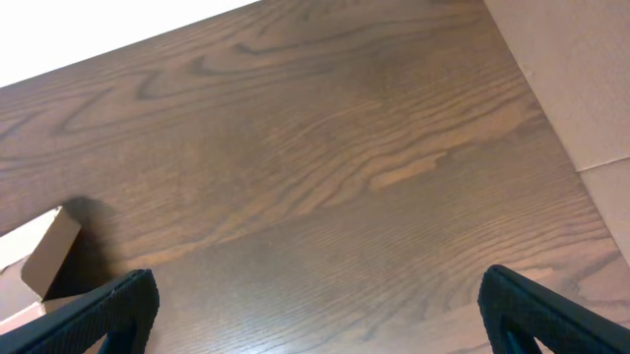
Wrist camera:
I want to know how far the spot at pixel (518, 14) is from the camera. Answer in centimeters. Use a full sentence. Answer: The camera sees the spot at pixel (518, 14) at a depth of 45.4 centimeters.
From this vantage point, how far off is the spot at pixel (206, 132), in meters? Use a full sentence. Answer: The spot at pixel (206, 132) lies at roughly 0.475 meters from the camera.
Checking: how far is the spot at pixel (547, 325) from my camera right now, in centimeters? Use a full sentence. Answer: The camera is separated from the spot at pixel (547, 325) by 6.7 centimeters.
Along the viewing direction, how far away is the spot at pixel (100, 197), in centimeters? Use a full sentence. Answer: The distance between the lens and the spot at pixel (100, 197) is 46.2 centimeters.
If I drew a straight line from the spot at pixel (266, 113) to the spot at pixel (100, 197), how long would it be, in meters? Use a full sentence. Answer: The real-world distance between the spot at pixel (266, 113) and the spot at pixel (100, 197) is approximately 0.270 meters.
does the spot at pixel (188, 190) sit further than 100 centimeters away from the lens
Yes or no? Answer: No.
